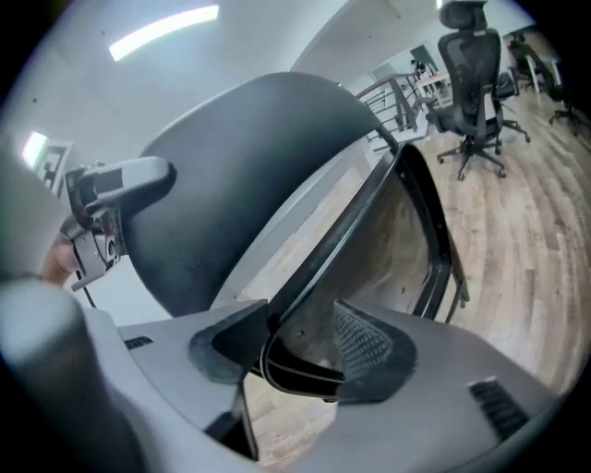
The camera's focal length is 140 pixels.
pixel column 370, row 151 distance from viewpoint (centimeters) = 34.3
